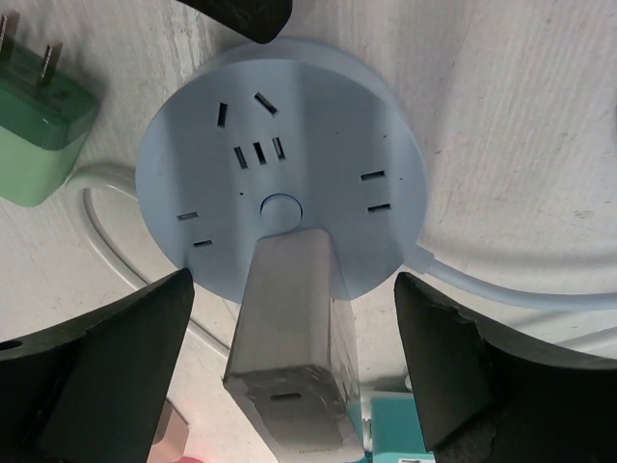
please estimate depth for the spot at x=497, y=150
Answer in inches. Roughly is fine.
It's about 6in away.

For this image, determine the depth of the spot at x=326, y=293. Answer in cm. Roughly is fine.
11cm or so.

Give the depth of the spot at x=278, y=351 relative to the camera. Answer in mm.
Somewhere near 95mm.

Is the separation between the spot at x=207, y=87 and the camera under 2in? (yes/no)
No.

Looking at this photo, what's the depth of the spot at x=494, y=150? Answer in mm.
Somewhere near 145mm.

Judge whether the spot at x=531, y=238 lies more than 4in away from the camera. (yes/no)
Yes.

